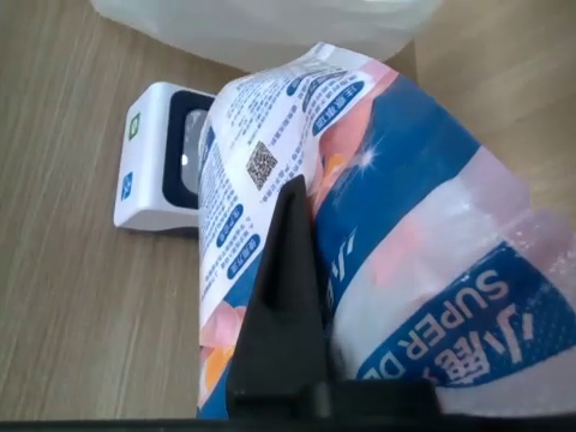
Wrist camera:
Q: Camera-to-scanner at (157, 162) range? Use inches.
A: ~9.5 inches
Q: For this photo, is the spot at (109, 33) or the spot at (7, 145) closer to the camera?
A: The spot at (7, 145)
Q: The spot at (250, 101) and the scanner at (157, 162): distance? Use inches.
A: ~4.3 inches
